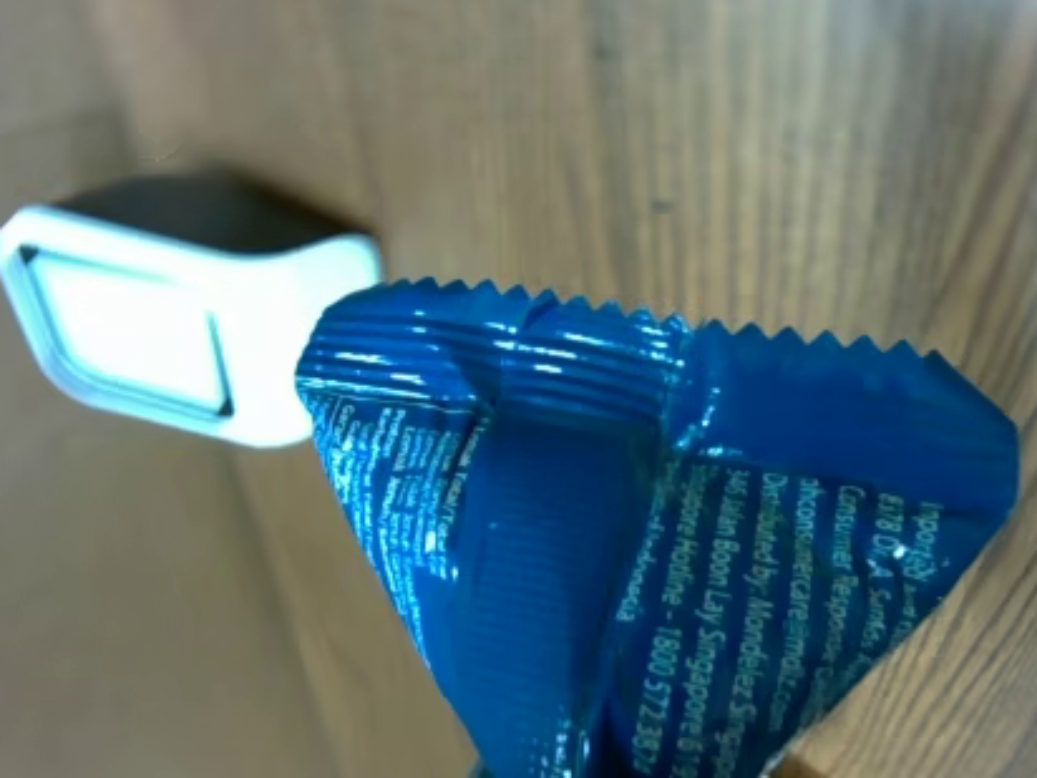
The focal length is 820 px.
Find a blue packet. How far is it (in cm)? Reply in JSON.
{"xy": [675, 509], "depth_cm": 7.2}
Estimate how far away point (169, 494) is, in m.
0.506
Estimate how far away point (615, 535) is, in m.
0.071
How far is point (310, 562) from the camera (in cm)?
53.5
